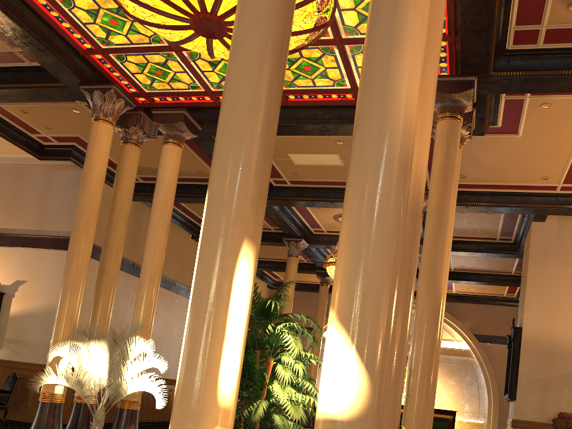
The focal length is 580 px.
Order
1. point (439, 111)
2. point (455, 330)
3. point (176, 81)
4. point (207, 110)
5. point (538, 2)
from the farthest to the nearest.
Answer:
point (455, 330) > point (207, 110) > point (176, 81) > point (439, 111) > point (538, 2)

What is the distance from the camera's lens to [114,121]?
1021 centimetres

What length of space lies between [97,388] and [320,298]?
12.0 m

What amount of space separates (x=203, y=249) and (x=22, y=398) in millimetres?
11822

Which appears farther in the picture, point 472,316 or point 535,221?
point 472,316

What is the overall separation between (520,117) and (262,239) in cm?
1004

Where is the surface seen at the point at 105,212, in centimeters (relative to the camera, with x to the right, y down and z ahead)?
(-447, -1, 1493)

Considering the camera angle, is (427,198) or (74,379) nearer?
(74,379)

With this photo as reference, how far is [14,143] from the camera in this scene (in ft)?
43.6

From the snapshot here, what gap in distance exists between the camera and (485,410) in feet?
72.1

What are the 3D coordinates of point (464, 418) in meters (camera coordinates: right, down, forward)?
(7.41, 8.21, 22.11)

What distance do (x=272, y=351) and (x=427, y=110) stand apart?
1.98 m

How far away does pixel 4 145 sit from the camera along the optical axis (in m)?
14.6

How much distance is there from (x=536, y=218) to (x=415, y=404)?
7.49 meters

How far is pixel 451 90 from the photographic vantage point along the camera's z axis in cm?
823

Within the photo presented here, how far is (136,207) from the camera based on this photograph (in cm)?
1623

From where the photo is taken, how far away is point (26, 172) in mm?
14957

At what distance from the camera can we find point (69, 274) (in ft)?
30.4

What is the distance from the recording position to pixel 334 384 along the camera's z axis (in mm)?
2802

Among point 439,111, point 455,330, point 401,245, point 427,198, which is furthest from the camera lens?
point 455,330

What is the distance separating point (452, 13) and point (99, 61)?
5584 mm

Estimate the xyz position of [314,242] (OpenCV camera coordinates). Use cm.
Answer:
(88, 86, 1775)

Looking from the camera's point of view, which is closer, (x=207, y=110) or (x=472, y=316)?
(x=207, y=110)
